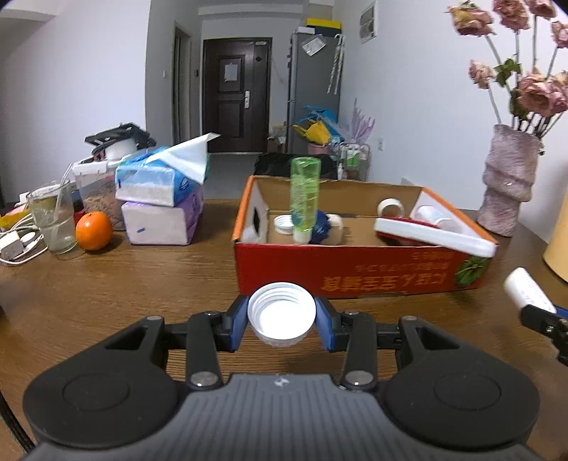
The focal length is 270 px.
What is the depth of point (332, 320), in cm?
10.9
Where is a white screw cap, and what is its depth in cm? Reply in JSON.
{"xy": [282, 311], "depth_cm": 13.5}
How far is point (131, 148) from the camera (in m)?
0.370
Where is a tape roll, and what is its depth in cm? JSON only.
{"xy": [390, 207], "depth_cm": 44.8}
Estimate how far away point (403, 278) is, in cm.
26.7
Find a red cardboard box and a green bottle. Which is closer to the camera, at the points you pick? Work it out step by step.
Red cardboard box: at (355, 273), depth ≈ 25.9 cm
Green bottle: at (305, 198), depth ≈ 30.2 cm
Comparison: 25.9 < 30.2
Answer: red cardboard box
